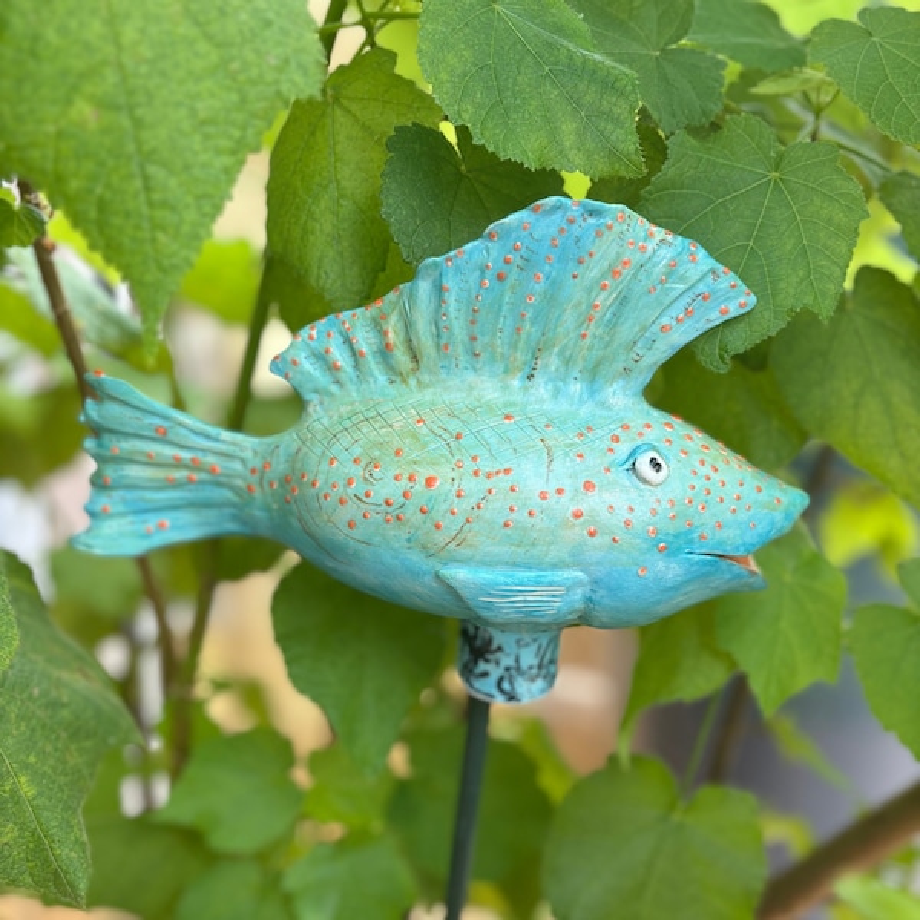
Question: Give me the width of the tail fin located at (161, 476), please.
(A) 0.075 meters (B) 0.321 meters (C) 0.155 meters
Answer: (A) 0.075 meters

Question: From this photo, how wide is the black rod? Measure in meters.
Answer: 0.009 meters.

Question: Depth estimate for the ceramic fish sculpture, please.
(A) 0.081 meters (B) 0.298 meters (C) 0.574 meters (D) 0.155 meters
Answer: (C) 0.574 meters

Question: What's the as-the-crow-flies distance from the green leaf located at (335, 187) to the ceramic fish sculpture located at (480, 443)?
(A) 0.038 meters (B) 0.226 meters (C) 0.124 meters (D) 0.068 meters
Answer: (C) 0.124 meters

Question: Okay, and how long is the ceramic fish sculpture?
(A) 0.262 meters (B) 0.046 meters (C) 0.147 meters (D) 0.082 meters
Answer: (A) 0.262 meters

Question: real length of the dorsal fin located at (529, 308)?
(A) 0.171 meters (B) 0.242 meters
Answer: (A) 0.171 meters

